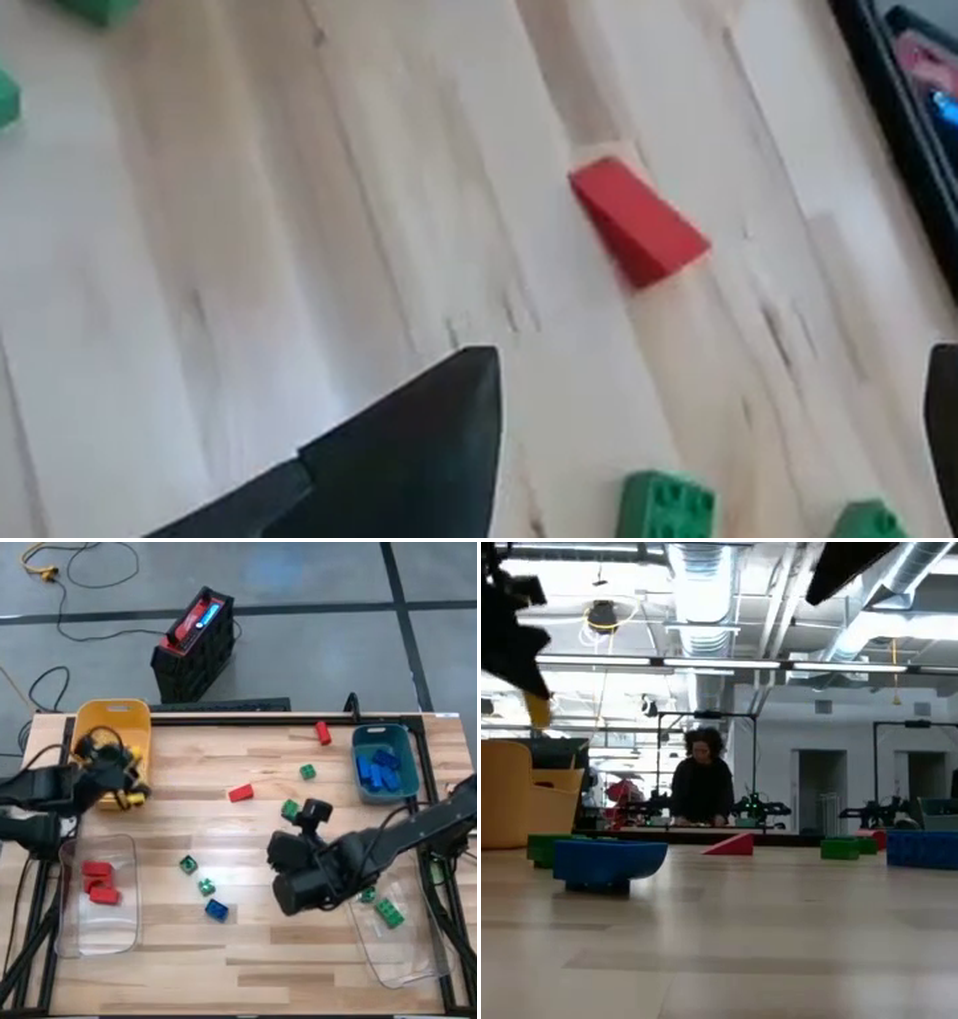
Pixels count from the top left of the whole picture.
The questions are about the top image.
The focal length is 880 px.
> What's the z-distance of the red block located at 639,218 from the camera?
0.381 meters
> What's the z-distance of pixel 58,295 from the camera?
0.294 meters
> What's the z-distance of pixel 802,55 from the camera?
0.491 meters
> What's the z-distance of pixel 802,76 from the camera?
0.483 meters
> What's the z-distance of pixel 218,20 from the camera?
0.344 meters
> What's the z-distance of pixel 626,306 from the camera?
0.382 meters
